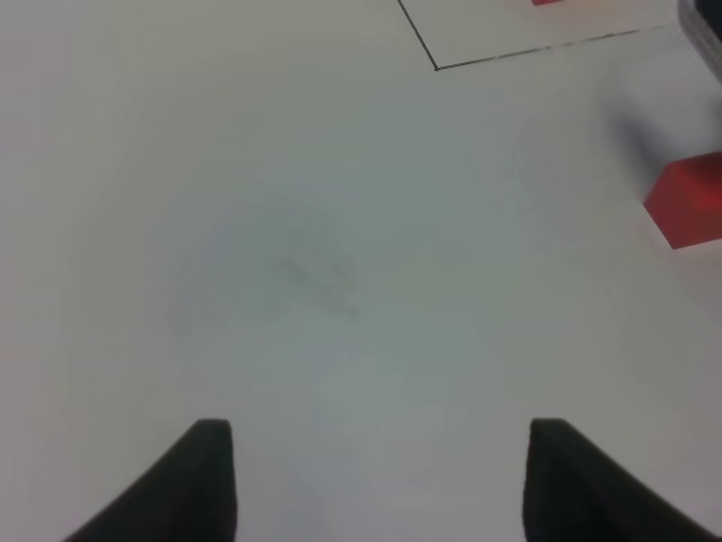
The surface at <473, 64> sits 54.1 centimetres from the camera.
In camera coordinates, the surface at <519, 115> has a depth of 50.9 centimetres.
The depth at the surface at <275, 129> is 49.3 centimetres.
Of the surface at <423, 470> and the surface at <243, 209>, the one nearer the lens is the surface at <423, 470>.
From the camera's viewpoint, the closer of the surface at <119, 261> and the surface at <315, 131> is the surface at <119, 261>.
The direct distance between the surface at <473, 64> and the surface at <243, 209> works out to 22.5 centimetres.
The segment joining the surface at <423, 470> and the surface at <119, 261> has a length of 22.2 centimetres.
